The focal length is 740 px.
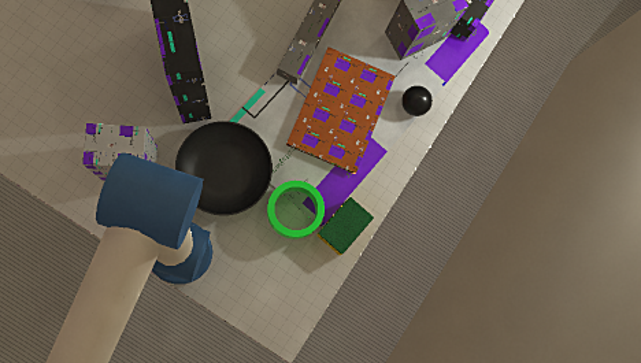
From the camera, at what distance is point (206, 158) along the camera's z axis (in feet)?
4.34

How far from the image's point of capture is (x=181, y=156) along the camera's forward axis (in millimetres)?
1296

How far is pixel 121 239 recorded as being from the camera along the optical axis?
0.80 m

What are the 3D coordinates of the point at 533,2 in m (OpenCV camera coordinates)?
(0.702, -0.592, 2.398)

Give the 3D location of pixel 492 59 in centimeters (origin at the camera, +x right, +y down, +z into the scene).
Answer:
(55.4, -39.3, 235.2)

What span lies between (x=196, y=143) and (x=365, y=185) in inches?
12.26

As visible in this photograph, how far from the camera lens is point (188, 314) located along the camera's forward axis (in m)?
2.14

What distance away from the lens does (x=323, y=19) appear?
1347 millimetres

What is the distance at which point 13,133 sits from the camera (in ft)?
4.27

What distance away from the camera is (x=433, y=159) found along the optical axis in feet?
7.48

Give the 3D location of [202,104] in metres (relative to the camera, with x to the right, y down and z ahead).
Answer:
(-0.196, -0.128, 1.235)

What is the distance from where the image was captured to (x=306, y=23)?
134.2cm

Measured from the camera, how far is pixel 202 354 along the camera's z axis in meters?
2.12
